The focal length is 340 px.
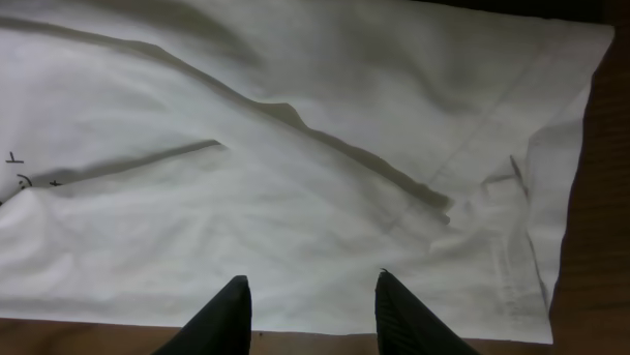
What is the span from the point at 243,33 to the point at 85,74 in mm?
94

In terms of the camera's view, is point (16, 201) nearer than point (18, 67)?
No

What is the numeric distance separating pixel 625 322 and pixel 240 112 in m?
0.23

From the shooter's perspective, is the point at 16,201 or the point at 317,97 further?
the point at 16,201

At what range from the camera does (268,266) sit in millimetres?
209

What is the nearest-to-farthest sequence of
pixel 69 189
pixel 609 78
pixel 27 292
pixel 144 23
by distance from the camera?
pixel 609 78
pixel 144 23
pixel 69 189
pixel 27 292

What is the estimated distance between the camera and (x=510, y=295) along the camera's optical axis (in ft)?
0.59

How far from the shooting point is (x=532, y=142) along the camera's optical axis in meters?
0.15

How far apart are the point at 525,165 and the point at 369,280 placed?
0.10 metres

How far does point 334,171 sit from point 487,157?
0.237 ft

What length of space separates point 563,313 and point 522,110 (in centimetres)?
12.0

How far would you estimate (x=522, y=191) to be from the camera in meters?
0.16

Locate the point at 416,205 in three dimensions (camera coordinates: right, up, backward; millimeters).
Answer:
(51, -14, -171)

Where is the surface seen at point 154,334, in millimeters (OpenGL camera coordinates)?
(-127, -125, -263)

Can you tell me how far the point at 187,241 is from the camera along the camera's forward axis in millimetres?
213

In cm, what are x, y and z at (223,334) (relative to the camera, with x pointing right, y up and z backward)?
(-1.8, -3.2, -6.7)

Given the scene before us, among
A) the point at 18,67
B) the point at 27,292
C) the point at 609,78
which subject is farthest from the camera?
the point at 27,292

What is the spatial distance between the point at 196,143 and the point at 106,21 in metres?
0.07

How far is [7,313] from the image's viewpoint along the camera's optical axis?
0.950ft

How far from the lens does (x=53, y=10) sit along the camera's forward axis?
0.540 feet

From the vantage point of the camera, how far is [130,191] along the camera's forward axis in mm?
204

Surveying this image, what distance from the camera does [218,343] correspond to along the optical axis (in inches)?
2.54

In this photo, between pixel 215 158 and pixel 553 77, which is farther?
pixel 215 158
